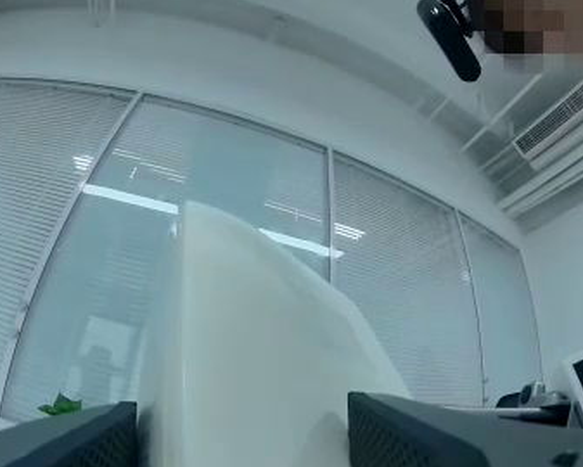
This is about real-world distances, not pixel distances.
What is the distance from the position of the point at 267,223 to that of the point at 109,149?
728 mm

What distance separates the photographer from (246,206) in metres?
1.034

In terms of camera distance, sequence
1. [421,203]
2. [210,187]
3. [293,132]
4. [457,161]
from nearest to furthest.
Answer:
[210,187] → [293,132] → [421,203] → [457,161]

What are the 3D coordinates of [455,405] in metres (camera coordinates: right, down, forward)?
(0.807, 0.767, 1.002)

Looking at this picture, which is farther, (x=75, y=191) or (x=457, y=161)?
(x=457, y=161)

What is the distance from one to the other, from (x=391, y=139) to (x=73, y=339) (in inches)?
79.43

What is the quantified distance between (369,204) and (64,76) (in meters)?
1.716

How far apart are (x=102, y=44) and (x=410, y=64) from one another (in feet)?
7.094

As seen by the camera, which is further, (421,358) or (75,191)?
(421,358)

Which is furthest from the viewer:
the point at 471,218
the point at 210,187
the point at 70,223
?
the point at 471,218

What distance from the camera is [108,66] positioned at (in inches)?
43.15

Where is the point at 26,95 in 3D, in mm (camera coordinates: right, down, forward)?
(-1269, -759, 841)

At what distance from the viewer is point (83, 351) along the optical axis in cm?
55.2

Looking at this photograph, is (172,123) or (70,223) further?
(172,123)

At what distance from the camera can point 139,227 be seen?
80.9cm

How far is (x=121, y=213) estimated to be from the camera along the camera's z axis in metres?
0.803

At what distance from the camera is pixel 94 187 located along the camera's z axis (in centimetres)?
79.9

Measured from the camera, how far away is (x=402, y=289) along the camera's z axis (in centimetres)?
116.9

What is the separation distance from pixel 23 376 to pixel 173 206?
29.86 inches

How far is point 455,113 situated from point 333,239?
6.653 ft

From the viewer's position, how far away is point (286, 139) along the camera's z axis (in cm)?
132.9

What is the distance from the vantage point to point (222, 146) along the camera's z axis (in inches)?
44.82

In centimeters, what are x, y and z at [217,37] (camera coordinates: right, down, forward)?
(-47.0, -142.8, 162.0)
